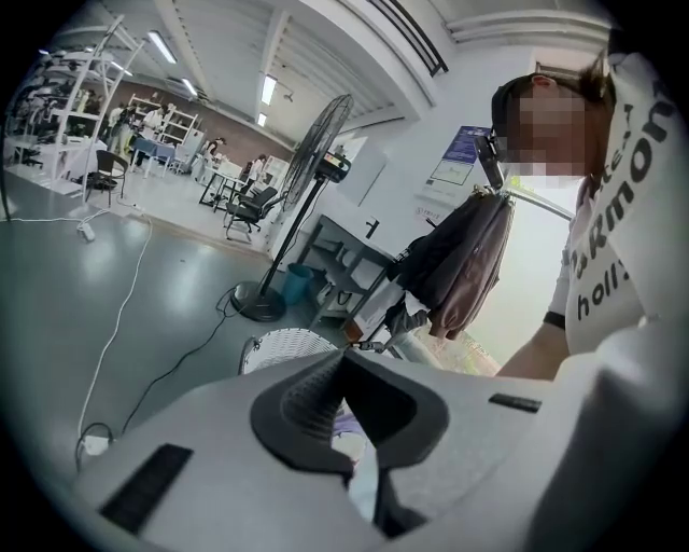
Tell me the distance from the camera to the basket seen at column 285, row 347. I need it in centimetres. Return JSON. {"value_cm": 55.2}
The basket seen at column 285, row 347 from the surface at column 385, row 173, distance? I need it in centimetres. Return JSON. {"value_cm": 184.4}
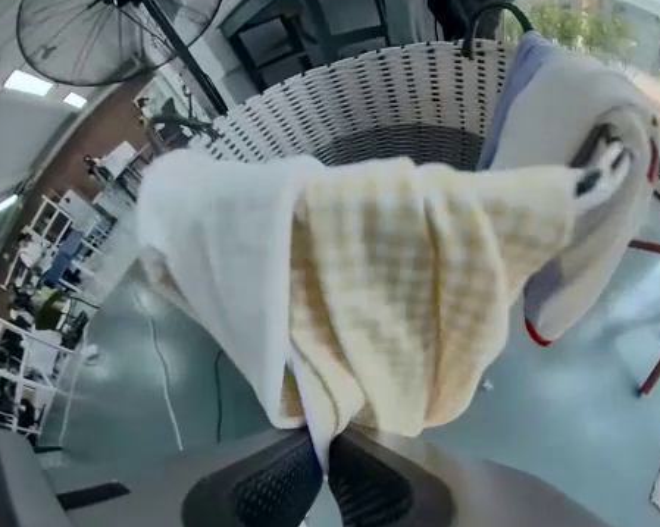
Tell me the distance from the camera to the surface at column 128, row 301. I need it in centimetres. Return JSON. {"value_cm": 97.7}
The surface at column 496, row 430 from the surface at column 237, row 147, distance? I need it in centimetres. Return JSON. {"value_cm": 70.2}
